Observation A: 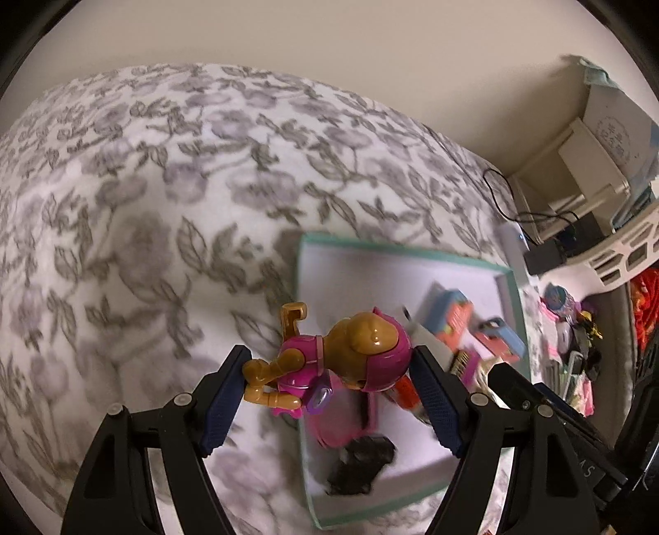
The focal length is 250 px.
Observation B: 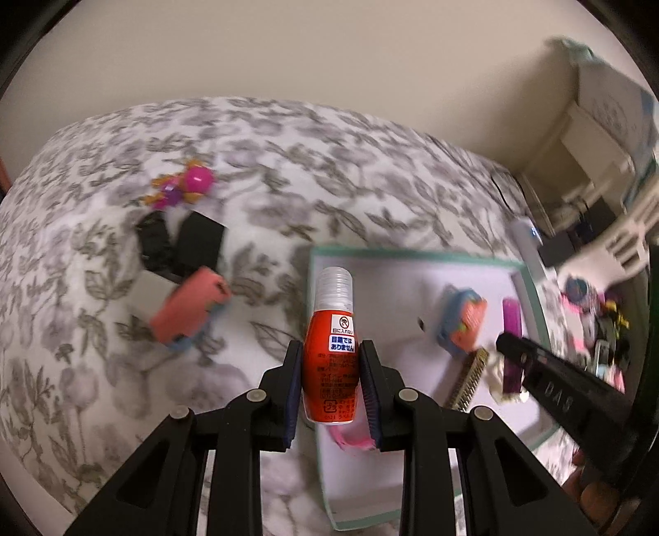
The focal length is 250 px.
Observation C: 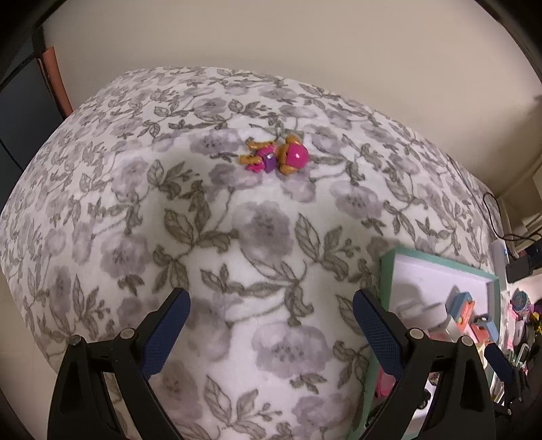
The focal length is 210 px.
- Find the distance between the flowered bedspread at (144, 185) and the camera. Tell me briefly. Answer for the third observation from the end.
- That's 193 millimetres.
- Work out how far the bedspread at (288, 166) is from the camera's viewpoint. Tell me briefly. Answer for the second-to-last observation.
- It's about 295 millimetres away.
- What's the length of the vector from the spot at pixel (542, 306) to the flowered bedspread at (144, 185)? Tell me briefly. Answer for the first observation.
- approx 643 millimetres
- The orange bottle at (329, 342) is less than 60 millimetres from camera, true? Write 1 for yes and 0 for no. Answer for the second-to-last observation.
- 0
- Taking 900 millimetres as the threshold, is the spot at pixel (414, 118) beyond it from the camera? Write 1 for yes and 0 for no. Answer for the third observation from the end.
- 0
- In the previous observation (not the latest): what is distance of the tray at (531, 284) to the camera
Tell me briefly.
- I'd say 263 millimetres.
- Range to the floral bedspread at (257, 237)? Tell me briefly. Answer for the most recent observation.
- Roughly 221 millimetres from the viewpoint.
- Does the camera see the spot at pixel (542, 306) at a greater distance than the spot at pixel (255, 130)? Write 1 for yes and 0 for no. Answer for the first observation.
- 1
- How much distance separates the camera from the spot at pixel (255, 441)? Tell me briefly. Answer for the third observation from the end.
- The depth is 158 millimetres.
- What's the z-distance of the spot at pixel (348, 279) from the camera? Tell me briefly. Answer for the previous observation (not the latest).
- 131 millimetres from the camera.
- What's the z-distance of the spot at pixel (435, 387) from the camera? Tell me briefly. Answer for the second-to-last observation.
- Depth: 207 millimetres.
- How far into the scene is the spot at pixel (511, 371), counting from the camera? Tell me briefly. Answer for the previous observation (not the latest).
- Estimated at 147 millimetres.
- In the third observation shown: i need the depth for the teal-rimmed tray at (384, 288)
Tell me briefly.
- The camera is 191 millimetres from the teal-rimmed tray at (384, 288).
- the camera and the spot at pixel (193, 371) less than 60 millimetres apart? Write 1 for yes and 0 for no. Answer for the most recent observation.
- 0
